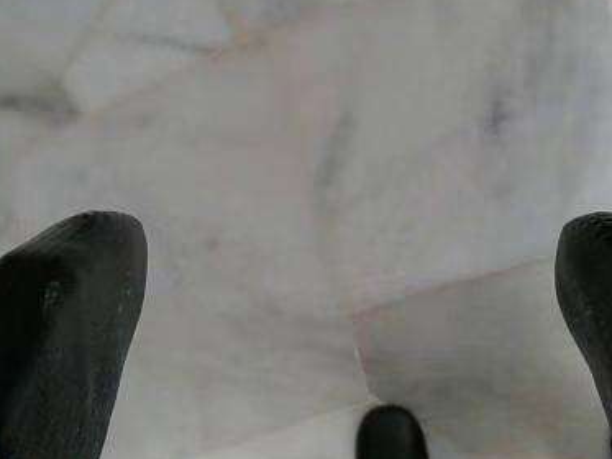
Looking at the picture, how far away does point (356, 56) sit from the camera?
0.718 metres

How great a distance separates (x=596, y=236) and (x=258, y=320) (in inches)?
24.16

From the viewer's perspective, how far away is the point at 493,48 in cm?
70.3

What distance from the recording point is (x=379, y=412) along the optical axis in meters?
0.665

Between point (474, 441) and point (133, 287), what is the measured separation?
2.031 ft

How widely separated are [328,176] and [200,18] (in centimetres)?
24.6

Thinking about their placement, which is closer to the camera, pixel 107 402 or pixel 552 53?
pixel 107 402

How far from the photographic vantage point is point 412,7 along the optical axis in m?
0.721

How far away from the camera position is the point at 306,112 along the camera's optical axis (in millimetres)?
713

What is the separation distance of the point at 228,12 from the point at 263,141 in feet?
0.549

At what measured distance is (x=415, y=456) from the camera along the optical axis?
0.640 meters

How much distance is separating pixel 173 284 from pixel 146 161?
0.139 metres

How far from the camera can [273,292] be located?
2.275 feet

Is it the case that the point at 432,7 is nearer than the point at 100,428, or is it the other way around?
the point at 100,428

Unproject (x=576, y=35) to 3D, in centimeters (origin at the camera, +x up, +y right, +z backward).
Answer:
(20.8, 28.9, -69.8)

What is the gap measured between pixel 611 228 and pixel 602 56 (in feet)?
2.250

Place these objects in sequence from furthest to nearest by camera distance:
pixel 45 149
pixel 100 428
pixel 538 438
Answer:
pixel 45 149
pixel 538 438
pixel 100 428

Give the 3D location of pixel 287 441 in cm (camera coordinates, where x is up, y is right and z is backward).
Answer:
(-21.1, -1.8, -67.6)

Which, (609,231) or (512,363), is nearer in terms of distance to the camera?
(609,231)

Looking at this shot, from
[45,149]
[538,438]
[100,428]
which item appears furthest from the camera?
[45,149]

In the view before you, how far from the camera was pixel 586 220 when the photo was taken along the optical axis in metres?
0.097

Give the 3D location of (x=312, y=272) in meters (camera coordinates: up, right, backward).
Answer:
(-0.044, 0.007, -0.692)

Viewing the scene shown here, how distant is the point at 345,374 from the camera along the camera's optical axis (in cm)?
67.7
